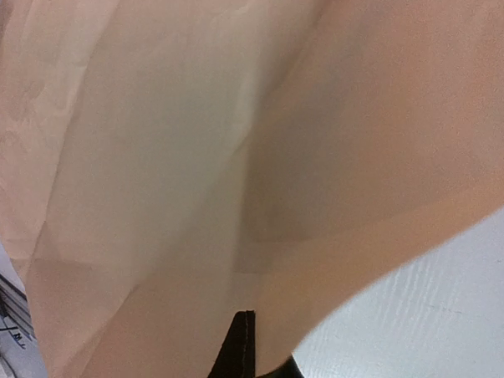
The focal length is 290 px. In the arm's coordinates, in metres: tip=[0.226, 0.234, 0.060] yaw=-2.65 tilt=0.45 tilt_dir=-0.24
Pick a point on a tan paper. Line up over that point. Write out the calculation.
Tan paper: at (221, 145)
Where the gripper would land: (295, 254)
Error right in the picture ≈ -0.041 m
Error up in the picture ≈ 0.057 m
Picture right, in the arm's axes = (cos(yaw), sin(yaw)) = (cos(-2.65), sin(-2.65)) = (-0.882, -0.472)
Picture up, in the arm's axes = (-sin(yaw), cos(yaw)) = (0.472, -0.882)
Move = error right × picture right + error up × picture up = -0.041 × (-0.882, -0.472) + 0.057 × (0.472, -0.882) = (0.063, -0.031) m
New position = tip + move = (0.226, 0.234) + (0.063, -0.031) = (0.289, 0.203) m
Distance to move = √(0.063² + (-0.031)²) = 0.070 m
Already lined up (within 0.02 m)? 0.070 ≥ 0.02, so no
